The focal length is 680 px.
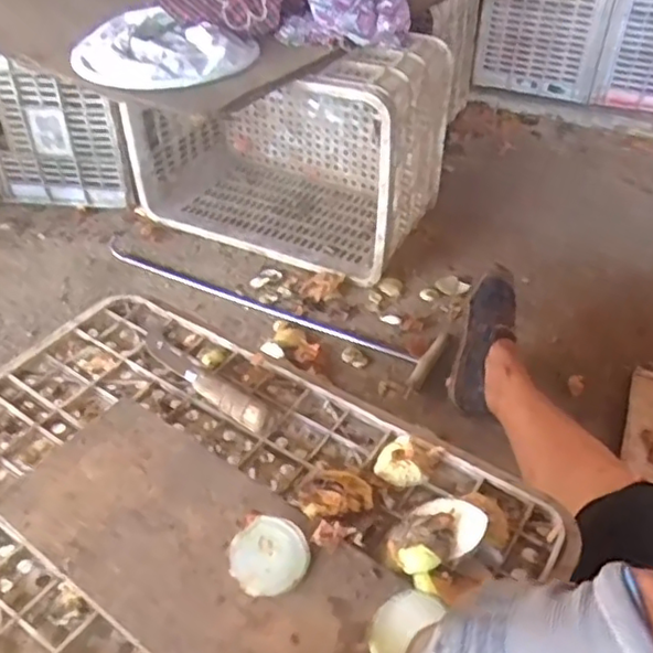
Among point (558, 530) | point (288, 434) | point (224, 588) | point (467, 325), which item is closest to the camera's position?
point (224, 588)

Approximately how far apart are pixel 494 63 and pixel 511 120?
0.134m

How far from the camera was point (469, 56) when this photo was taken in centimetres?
148.3

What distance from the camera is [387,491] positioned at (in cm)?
52.8

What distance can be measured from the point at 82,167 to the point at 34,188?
109mm

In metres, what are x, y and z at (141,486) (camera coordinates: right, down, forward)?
(-0.136, 0.118, 0.503)

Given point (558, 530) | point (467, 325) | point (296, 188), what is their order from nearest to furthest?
point (558, 530), point (467, 325), point (296, 188)

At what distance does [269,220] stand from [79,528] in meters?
0.877

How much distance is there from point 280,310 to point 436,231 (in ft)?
1.153

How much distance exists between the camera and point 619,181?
4.741 feet

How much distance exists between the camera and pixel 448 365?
106.2 cm

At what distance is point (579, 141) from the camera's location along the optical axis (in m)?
1.554

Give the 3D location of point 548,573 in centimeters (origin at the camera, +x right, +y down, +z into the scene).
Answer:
(15.7, 17.4, 48.4)

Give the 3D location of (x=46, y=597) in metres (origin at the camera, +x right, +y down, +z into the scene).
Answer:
(-0.191, 0.185, 0.468)

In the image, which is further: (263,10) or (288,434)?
(263,10)

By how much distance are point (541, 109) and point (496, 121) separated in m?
0.108

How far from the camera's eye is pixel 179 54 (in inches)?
37.20

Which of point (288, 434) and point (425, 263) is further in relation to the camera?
point (425, 263)

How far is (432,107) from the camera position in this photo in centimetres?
109.8

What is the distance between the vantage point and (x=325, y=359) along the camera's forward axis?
1.034 meters

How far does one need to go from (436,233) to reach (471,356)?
0.283m

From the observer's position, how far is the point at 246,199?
133.1cm
